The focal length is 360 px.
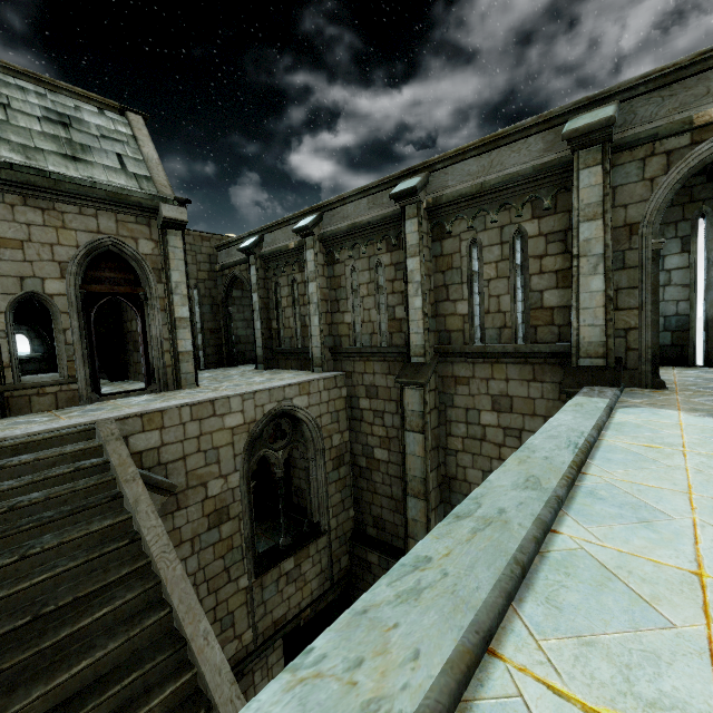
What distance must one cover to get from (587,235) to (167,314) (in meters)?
9.63

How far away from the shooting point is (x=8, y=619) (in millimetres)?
4051

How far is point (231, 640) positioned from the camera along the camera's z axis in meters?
8.27

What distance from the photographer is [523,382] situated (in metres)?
7.75

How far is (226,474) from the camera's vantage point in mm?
8164

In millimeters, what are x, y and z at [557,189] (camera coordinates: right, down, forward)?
(3937, -3261, 6980)

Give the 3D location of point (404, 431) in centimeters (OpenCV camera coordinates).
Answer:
(123, 191, 907)

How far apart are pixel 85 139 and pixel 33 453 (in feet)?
26.2

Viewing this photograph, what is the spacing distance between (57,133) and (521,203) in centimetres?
1092

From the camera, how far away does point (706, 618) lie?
155cm

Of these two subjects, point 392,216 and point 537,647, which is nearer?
point 537,647

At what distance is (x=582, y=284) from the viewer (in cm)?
657

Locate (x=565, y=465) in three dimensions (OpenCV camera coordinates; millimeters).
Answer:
(1772, 921, 3023)

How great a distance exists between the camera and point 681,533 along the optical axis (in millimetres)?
2152

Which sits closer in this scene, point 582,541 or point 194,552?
point 582,541

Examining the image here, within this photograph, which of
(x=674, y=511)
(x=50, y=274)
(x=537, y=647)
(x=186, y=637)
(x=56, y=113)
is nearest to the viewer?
(x=537, y=647)

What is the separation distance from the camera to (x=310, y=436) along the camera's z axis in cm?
1031

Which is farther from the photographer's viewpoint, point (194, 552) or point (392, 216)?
point (392, 216)

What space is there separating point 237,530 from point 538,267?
8.91 meters

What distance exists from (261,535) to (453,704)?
1219cm

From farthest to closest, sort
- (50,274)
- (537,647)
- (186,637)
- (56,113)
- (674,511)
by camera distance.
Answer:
(56,113), (50,274), (186,637), (674,511), (537,647)

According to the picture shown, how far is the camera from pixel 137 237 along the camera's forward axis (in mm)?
8805

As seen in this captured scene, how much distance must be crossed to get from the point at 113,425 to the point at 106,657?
352 centimetres
